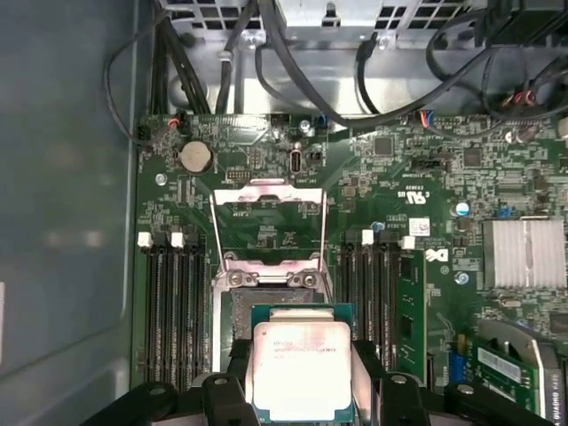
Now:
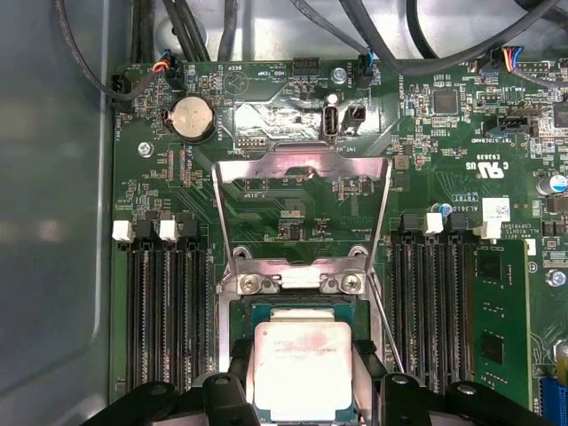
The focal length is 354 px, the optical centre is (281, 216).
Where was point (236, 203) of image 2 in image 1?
[227, 220]
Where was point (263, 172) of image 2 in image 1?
[244, 199]
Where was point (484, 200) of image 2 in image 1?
[410, 219]
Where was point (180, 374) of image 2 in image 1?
[184, 345]
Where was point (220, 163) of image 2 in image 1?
[215, 191]
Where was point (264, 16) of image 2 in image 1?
[251, 77]
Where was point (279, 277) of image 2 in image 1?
[257, 274]
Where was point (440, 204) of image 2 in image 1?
[376, 222]
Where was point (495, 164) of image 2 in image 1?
[419, 193]
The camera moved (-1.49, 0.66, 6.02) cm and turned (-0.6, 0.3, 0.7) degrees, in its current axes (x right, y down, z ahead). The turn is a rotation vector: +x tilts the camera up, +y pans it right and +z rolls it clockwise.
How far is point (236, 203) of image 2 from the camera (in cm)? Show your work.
Match in image 1: (227, 220)
Lens distortion: small
Corrected for the turn = (227, 220) rotated by (0.6, -0.3, -0.7) degrees = (225, 217)
Disparity in y = 217 - 203 = 14 px
Pixels from centre = 217 - 216 = 1 px
Depth = (focal length · move down - pixels from centre · move ahead) / disparity = (354 · 0.66 - 1 · 6.02) / 14 = (233.64 - 6.02) / 14 = 227.62 / 14 = 16.3 cm
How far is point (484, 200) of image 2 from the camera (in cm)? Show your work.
Match in image 1: (410, 219)
Lens distortion: small
Corrected for the turn = (410, 219) rotated by (0.6, -0.3, -0.7) degrees = (408, 214)
Disparity in x = 408 - 484 = -76 px
Pixels from centre = 408 - 281 = 127 px
Depth = (focal length · move right - pixels from centre · move ahead) / disparity = (354 · (-1.49) - 127 · 6.02) / (-76) = (-527.46 - 764.54) / (-76) = -1292 / (-76) = 17.0 cm
